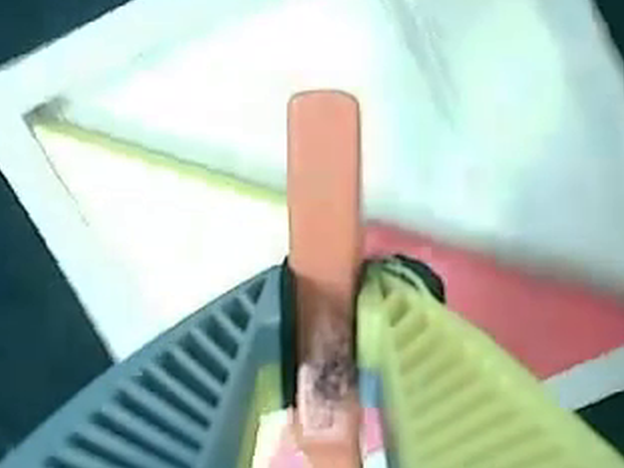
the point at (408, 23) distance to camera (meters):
0.18
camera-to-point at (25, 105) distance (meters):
0.19
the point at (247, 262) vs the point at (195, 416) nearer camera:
point at (195, 416)
